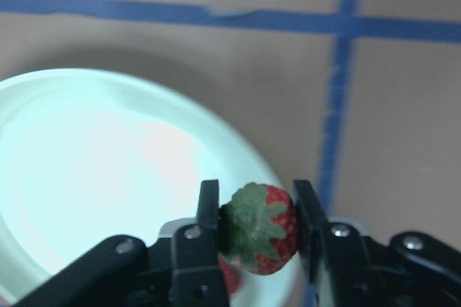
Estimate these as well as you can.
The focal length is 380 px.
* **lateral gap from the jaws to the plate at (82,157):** 9.7 centimeters to the left.
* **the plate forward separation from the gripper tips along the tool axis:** 5.5 centimeters.
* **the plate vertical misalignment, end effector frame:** 0.1 centimeters up.
